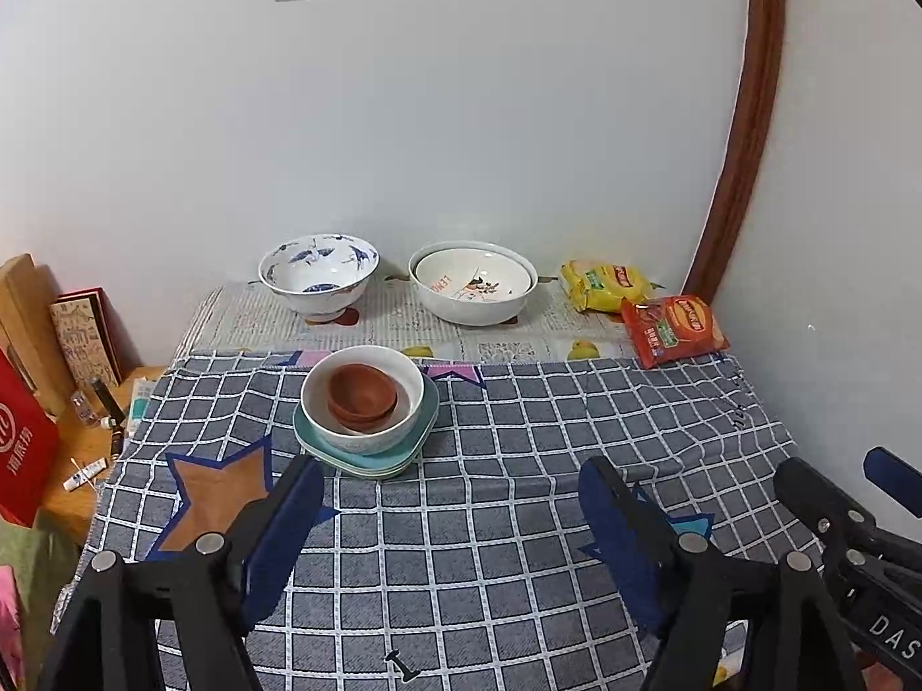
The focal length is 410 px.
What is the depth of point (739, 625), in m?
0.26
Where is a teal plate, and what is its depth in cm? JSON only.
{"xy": [378, 466], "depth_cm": 38.4}
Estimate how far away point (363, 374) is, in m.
0.42
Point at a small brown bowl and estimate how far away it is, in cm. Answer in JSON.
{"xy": [360, 395], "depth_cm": 41.2}
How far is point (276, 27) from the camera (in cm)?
40.5
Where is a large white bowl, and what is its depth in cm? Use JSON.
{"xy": [456, 275], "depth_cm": 67.6}
